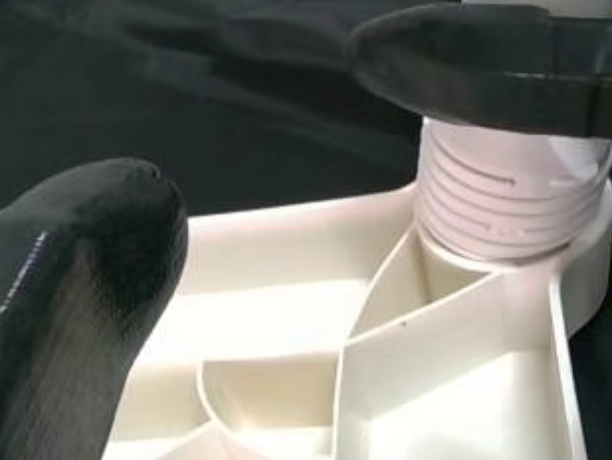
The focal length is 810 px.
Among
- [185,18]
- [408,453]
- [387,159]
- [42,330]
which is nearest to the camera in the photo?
[42,330]

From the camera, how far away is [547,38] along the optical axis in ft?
0.458

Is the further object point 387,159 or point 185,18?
point 185,18

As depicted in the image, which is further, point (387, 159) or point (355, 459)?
point (387, 159)

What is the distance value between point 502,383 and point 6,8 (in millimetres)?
357

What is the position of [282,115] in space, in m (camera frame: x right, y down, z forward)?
(-0.009, -0.043, 0.297)

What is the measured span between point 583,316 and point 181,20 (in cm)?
24.3

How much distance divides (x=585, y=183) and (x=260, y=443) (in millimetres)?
99

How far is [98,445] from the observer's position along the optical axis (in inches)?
3.29

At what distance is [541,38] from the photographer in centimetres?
14.0

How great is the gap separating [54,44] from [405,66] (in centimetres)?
27.3

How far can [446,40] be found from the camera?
5.80 inches

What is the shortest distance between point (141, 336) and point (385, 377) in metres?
0.106

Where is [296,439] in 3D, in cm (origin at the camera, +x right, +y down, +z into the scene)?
(-0.2, 5.1, 19.8)

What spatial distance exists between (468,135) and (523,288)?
41 millimetres

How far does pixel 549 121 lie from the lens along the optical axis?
0.146m

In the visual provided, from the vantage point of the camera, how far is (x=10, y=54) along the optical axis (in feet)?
1.267

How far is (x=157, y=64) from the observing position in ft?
1.127

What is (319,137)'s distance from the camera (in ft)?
0.928

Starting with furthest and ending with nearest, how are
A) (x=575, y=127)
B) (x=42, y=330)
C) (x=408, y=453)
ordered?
1. (x=408, y=453)
2. (x=575, y=127)
3. (x=42, y=330)

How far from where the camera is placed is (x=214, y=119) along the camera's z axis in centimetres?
30.2

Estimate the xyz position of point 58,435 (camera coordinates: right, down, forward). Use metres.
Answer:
(-0.021, 0.018, 0.071)

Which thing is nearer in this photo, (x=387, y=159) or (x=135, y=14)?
(x=387, y=159)
